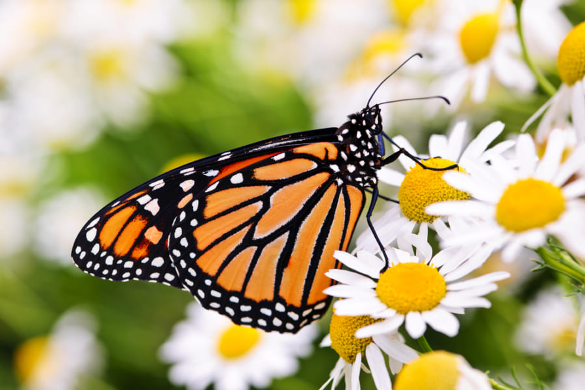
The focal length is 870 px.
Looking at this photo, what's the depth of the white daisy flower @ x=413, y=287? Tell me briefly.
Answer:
12.5 cm, roughly.
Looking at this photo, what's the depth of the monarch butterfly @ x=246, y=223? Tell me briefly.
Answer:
17.2 cm, roughly.
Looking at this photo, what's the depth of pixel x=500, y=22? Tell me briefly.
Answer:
17.8 cm, roughly.
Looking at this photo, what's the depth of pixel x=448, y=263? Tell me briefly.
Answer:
12.8 cm, roughly.
